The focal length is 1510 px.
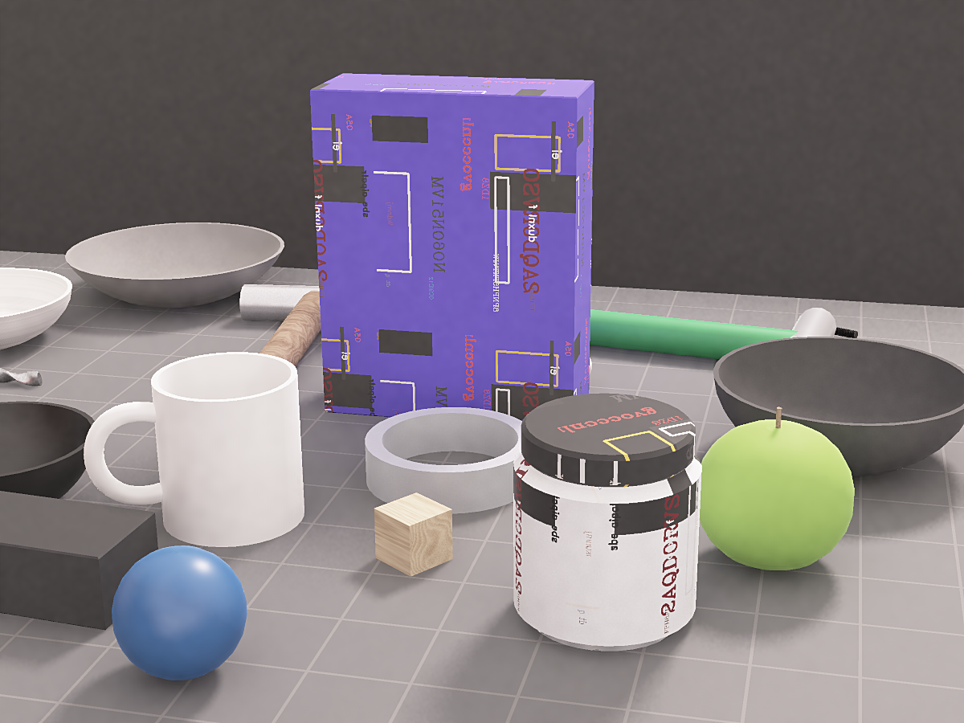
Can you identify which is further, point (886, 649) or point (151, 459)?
point (151, 459)

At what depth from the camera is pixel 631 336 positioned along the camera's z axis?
1.034 metres

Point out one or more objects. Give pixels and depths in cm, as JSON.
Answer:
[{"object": "jar", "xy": [606, 520], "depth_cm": 64.0}, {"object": "block", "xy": [413, 533], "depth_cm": 73.0}]

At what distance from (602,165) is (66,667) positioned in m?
0.878

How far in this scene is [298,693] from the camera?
63.7 centimetres

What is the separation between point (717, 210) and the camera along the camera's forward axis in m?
1.411

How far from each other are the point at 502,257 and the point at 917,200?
621 mm

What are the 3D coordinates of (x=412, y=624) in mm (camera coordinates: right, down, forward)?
(-32, 121, 692)

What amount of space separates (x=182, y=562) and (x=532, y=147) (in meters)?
0.343

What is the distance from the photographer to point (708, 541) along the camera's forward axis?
770 mm

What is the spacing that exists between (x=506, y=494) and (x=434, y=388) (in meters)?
0.130

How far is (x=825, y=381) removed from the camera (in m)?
0.924

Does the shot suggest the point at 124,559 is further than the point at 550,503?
Yes

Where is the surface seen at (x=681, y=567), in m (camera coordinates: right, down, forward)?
(0.088, 0.090, 0.663)

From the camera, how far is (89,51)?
1505 millimetres

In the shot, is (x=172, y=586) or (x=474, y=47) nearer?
(x=172, y=586)

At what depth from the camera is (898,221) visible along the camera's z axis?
1.375 metres

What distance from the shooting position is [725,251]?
1.422 meters
